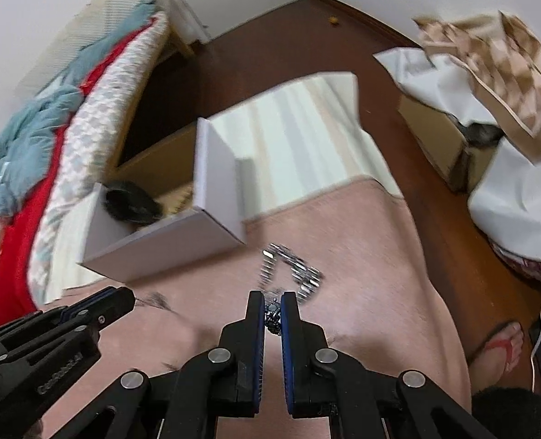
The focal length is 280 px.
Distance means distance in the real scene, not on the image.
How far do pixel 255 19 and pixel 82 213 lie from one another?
6.896ft

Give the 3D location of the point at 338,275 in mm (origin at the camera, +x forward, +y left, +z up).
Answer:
(217, -54, -44)

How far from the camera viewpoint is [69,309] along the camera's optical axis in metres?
0.148

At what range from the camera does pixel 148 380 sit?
66 millimetres

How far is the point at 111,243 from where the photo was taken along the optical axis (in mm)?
316

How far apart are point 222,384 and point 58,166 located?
803 mm

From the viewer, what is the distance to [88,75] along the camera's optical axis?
1.299 meters

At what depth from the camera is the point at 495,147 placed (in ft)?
1.439

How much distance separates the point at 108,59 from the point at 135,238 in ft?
4.730

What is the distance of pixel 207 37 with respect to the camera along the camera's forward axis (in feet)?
6.327

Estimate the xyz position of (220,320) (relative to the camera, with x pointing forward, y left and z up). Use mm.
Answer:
(239, 45, -90)

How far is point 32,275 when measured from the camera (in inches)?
16.03

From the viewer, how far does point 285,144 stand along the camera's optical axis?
12.26 inches

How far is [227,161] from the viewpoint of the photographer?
29.8cm

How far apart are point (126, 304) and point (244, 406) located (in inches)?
5.96

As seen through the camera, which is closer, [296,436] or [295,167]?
[296,436]

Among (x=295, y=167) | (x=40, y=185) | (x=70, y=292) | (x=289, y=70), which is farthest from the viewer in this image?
(x=289, y=70)

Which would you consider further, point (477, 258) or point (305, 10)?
point (305, 10)

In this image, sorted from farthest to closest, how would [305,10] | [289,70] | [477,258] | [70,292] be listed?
[305,10] → [289,70] → [477,258] → [70,292]

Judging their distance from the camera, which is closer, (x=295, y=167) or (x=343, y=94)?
(x=295, y=167)

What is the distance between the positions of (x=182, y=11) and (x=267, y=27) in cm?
71.7

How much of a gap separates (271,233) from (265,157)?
0.099 metres

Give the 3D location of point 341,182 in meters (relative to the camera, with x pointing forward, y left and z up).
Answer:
(0.257, -0.066, 0.034)
